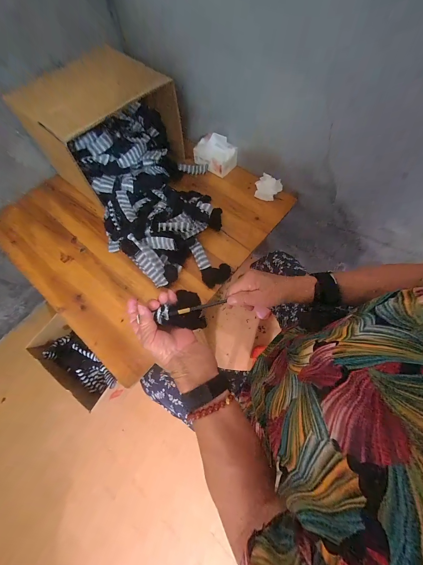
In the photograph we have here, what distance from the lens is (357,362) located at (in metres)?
0.220

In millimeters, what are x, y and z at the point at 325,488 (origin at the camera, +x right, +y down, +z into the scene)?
(88, 159, 168)

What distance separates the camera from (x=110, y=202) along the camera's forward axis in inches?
24.96

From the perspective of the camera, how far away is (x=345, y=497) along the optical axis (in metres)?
0.152

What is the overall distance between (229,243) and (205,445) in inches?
19.91

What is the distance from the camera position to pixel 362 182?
0.548 meters

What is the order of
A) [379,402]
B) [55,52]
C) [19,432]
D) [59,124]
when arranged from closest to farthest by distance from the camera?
[379,402] < [55,52] < [59,124] < [19,432]

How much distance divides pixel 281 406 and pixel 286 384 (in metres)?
0.036

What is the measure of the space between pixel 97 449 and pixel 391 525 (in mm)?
1015

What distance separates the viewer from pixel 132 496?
0.788 metres

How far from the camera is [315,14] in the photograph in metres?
0.201

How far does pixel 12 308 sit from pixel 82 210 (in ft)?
1.982

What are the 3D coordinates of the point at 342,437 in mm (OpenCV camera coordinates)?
(108, 127, 179)

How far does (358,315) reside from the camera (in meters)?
0.303

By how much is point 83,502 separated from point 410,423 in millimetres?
1095

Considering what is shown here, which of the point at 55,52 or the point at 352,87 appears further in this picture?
the point at 55,52

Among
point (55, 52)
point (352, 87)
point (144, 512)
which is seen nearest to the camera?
point (352, 87)

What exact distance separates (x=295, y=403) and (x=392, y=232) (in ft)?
1.955

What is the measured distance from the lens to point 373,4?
0.649 ft

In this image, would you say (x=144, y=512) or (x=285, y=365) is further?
(x=144, y=512)

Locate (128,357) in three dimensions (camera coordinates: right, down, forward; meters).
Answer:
(-0.204, 0.183, 0.535)

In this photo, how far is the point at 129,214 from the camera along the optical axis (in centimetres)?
62.3

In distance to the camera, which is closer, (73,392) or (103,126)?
(103,126)
